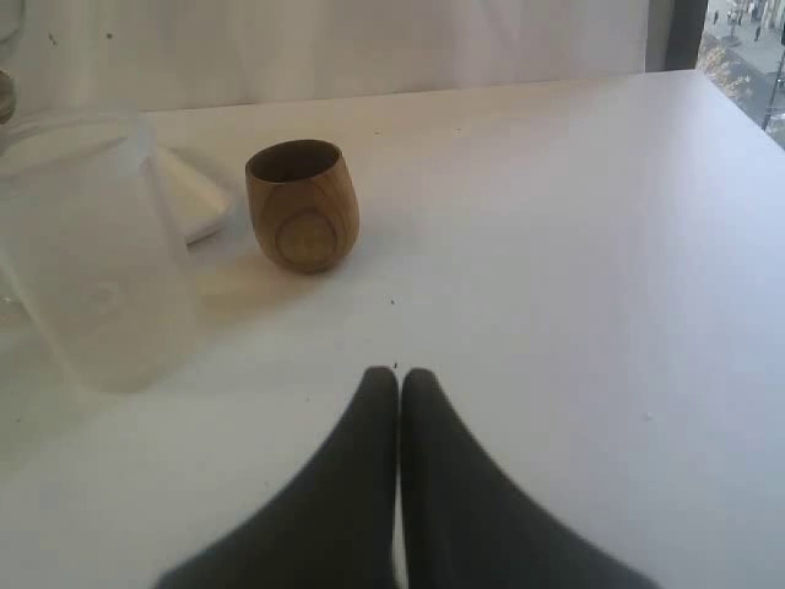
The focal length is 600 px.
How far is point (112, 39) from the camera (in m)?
0.749
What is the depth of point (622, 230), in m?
0.470
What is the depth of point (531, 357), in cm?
36.7
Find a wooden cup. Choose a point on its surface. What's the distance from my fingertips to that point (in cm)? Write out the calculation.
Where the fingertips would meet: pixel (398, 435), depth ≈ 12.0 cm
Wooden cup: pixel (303, 209), depth ≈ 42.3 cm
Ahead = object depth − fingertip depth = 42.3 − 12.0 = 30.3 cm
Right of the fingertips ≈ -6.3 cm
Down from the fingertips ≈ -7.3 cm
Total distance = √(ahead² + right² + down²) = √(30.3² + (-6.3)² + (-7.3)²) = 31.8 cm
